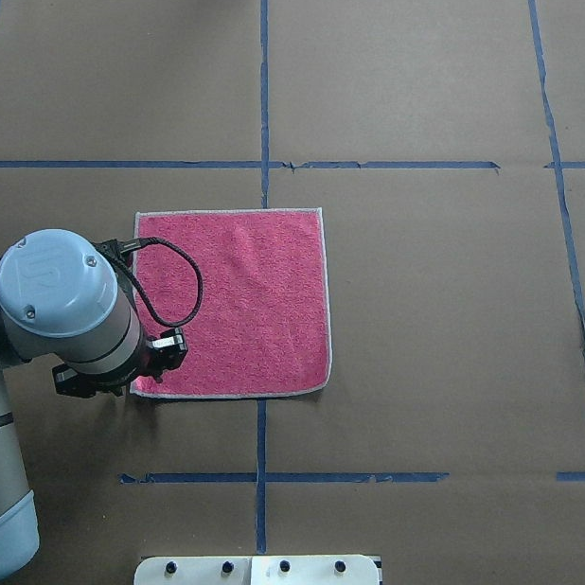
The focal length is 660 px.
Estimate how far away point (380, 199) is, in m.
0.88
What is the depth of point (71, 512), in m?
0.74
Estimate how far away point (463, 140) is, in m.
0.92
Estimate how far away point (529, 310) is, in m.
0.83
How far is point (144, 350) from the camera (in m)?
0.63
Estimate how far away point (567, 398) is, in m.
0.79
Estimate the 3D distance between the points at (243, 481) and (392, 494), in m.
0.17
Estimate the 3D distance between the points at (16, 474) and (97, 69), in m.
0.62
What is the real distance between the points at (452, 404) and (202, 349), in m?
0.31
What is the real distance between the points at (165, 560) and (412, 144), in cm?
60.0
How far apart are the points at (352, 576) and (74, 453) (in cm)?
33.9
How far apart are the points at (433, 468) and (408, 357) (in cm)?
13.0
